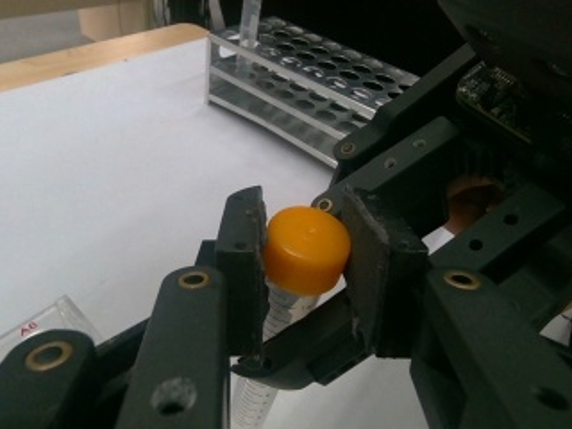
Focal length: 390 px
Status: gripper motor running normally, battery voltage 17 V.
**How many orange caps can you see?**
There is one orange cap.

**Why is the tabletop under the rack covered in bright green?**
The surface under the rack is actually white, not green.

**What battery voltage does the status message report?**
The status message reports a battery voltage of 17 V.

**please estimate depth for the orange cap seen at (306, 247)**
0.084 metres

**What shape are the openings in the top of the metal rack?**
The openings in the top of the rack are round.

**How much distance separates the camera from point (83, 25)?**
2.099 metres

